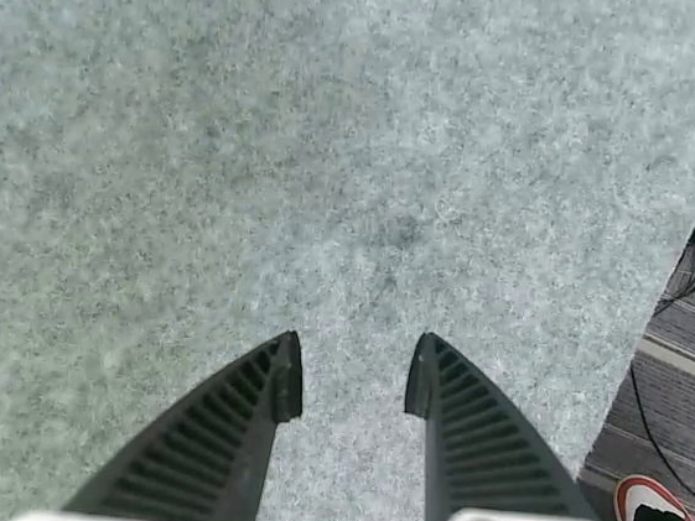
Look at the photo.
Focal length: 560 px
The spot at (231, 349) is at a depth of 0.202m.
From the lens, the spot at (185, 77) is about 0.194m away.
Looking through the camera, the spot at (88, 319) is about 0.197m away.
